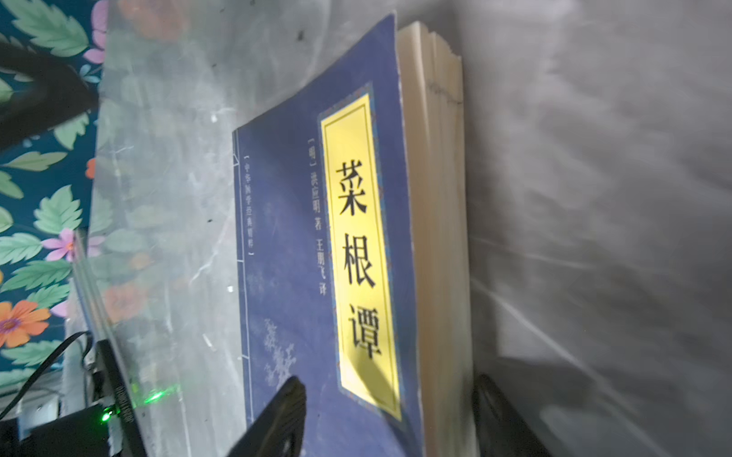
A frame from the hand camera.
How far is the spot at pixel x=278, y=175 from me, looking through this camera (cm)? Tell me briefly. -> The spot at pixel x=278, y=175 appears at a camera distance of 13.8 cm.
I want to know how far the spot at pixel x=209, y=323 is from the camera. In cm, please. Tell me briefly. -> The spot at pixel x=209, y=323 is at a depth of 22.2 cm.
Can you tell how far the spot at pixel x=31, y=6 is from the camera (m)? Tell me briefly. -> The spot at pixel x=31, y=6 is at a depth of 0.379 m.
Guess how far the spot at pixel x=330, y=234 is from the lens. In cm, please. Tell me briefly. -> The range from the camera to the spot at pixel x=330, y=234 is 11.0 cm.
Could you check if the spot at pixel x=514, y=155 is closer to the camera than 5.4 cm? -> no
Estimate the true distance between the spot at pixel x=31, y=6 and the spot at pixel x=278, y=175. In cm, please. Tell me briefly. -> Between the spot at pixel x=31, y=6 and the spot at pixel x=278, y=175, the distance is 48.4 cm.
